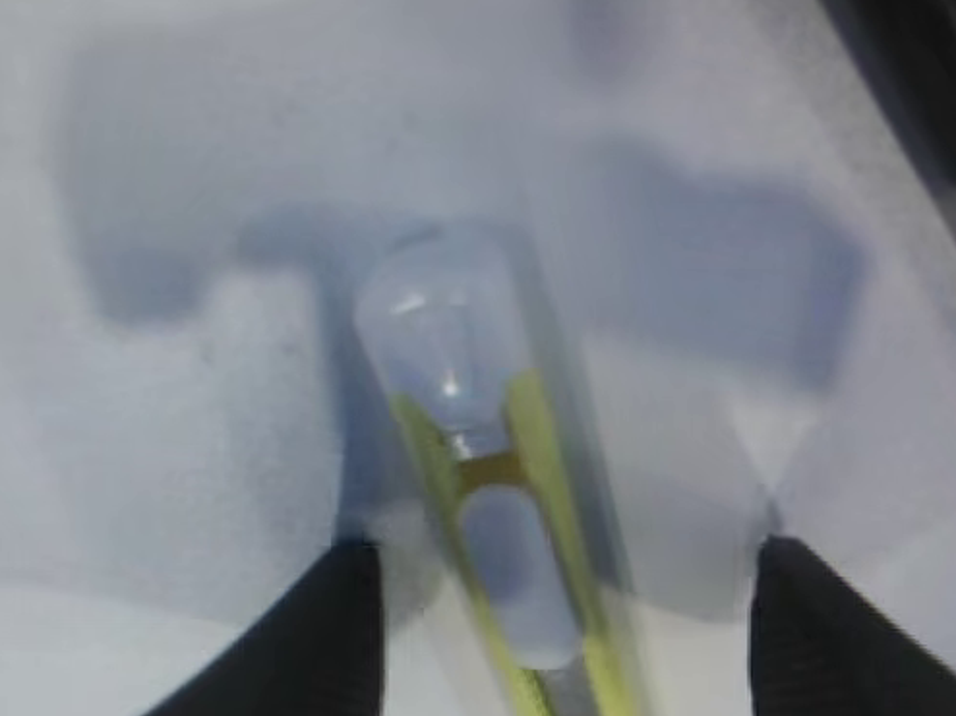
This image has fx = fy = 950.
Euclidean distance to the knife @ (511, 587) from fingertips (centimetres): 1.5
